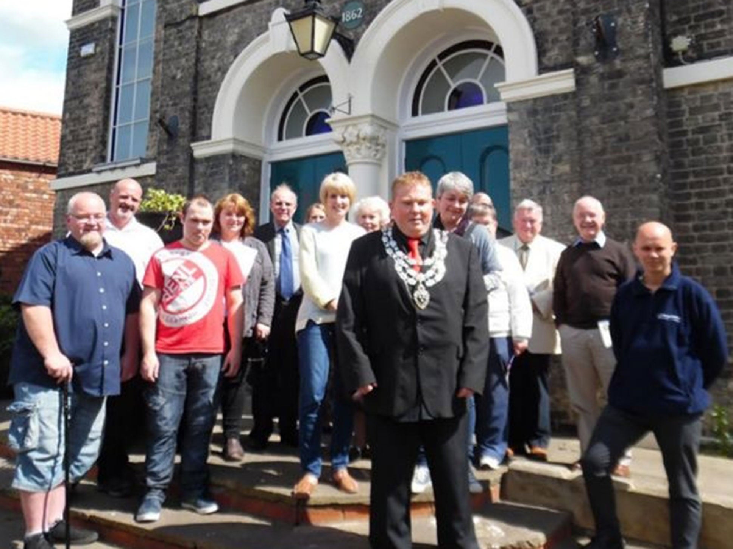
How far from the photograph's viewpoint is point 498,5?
649 centimetres

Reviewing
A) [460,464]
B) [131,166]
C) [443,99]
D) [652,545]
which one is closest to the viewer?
[460,464]

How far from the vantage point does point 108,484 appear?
13.2ft

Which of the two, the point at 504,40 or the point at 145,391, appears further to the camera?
the point at 504,40

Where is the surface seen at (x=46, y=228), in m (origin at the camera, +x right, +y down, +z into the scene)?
(-6.63, -0.95, 13.55)

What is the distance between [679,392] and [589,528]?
1.13m

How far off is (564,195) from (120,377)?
4.08 meters

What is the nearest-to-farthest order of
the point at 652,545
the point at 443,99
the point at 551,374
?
1. the point at 652,545
2. the point at 551,374
3. the point at 443,99

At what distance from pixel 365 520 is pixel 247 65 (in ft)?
20.9

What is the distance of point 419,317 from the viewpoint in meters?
2.84

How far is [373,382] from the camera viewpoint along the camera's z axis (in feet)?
9.26

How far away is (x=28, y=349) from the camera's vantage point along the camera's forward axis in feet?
10.7

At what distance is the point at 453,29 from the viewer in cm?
721

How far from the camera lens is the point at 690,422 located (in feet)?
10.2

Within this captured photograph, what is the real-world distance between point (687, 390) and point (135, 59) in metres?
9.44

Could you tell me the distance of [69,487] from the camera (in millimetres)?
3462

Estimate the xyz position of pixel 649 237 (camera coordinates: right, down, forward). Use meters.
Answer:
(1.40, -0.18, 3.21)

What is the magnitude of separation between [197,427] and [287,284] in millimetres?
1276

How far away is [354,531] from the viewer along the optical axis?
3.38m

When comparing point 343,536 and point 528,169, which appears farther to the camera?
point 528,169

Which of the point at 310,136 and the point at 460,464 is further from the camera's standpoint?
the point at 310,136

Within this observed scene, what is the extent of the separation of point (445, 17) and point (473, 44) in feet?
1.48

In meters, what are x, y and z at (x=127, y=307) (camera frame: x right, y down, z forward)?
(-1.36, 0.19, 3.71)
